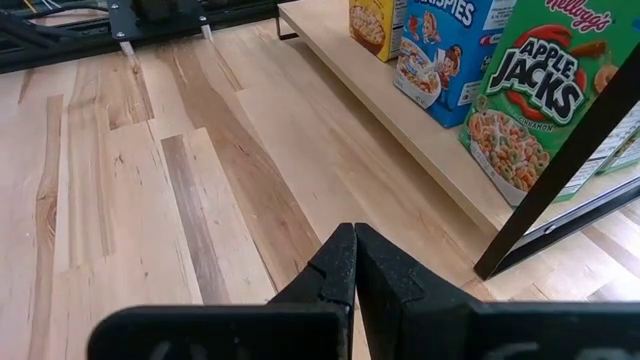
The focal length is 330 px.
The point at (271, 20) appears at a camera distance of 502 millimetres.
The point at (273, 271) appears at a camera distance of 222 millimetres.
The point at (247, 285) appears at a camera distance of 216 millimetres.
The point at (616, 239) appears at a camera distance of 236 millimetres.
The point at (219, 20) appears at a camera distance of 476 millimetres.
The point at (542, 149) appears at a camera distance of 166 millimetres.
